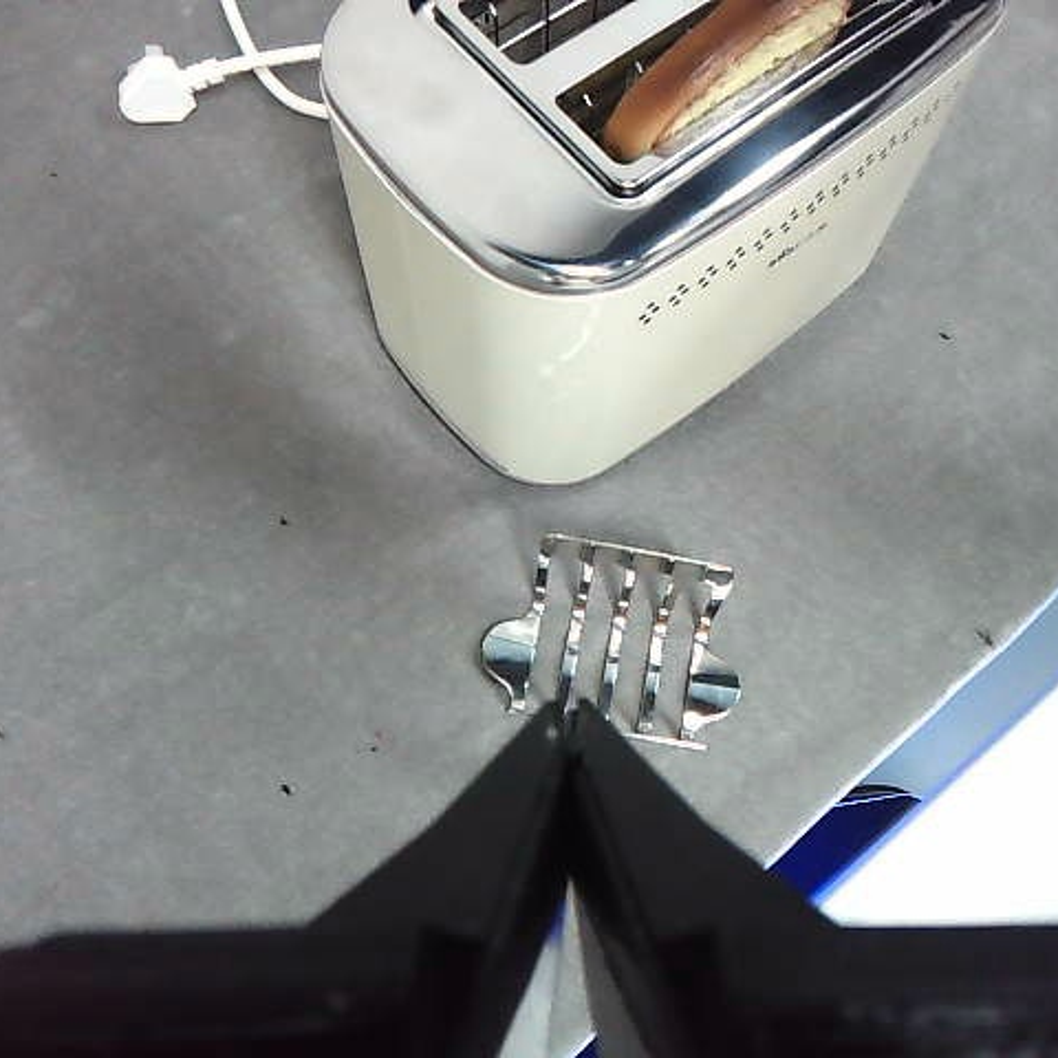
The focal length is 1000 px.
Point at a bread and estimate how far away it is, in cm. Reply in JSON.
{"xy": [743, 42], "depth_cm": 33.6}
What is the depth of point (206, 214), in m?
0.530
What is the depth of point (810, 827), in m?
0.432
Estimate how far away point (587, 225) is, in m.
0.319
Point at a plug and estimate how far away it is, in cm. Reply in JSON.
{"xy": [157, 89], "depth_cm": 53.4}
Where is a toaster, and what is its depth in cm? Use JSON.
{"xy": [567, 296], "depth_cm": 32.1}
